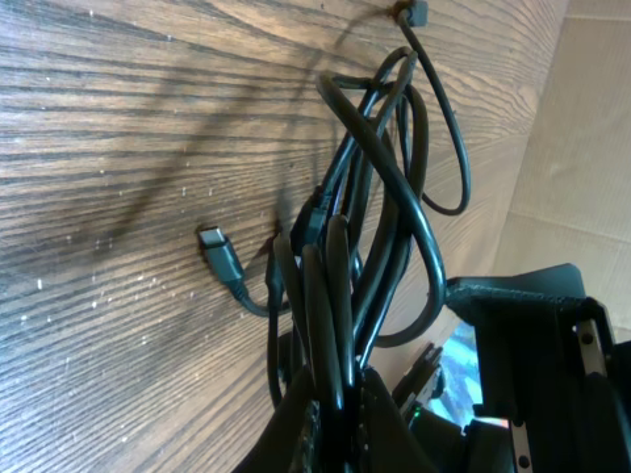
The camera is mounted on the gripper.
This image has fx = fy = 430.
true distance the point at (446,72) to the point at (304,440) (inches): 13.3
3D dist the point at (174,314) to the point at (70,329) (inches): 1.6
measured depth of the point at (174,314) (inches): 6.8
